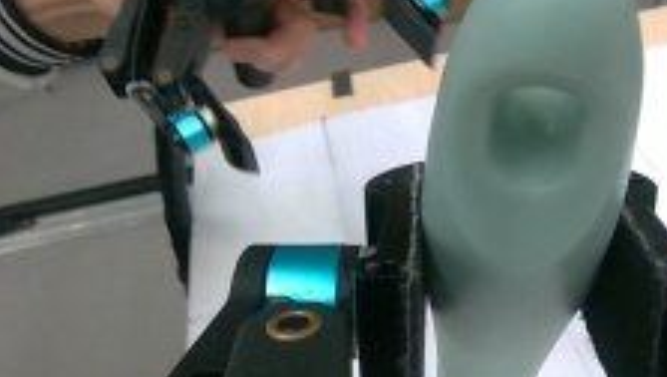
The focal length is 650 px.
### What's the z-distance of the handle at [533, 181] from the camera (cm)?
Approximately 7.4cm.

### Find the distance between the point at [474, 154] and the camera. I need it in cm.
Approximately 7.5cm.

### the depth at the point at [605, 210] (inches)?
Approximately 3.0in.

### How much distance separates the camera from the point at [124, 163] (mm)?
Approximately 1806mm.

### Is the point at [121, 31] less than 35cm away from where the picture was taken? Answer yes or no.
Yes.

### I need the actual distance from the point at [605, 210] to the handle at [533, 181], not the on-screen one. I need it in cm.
Approximately 1.1cm.

